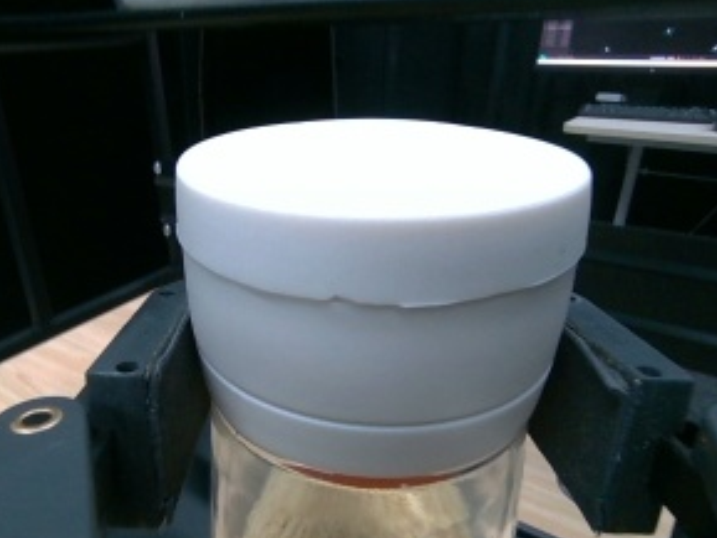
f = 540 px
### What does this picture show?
It shows a robot gripper's dark jaws on either side of a clear container with a large white lid-like top.

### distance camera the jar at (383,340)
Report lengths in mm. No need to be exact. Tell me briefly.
Maybe 60 millimeters.

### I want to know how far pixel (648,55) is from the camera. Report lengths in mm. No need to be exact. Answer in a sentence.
Its depth is about 1534 millimeters.

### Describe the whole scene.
A clear container with a thick white top sits between two dark gripper jaws, and something pale and bristly is visible inside it. Behind it are dark surroundings and a light wood-look floor. In the upper right there is part of a lit screen and a pale desk with a keyboard on it.

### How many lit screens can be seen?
There is one lit screen.

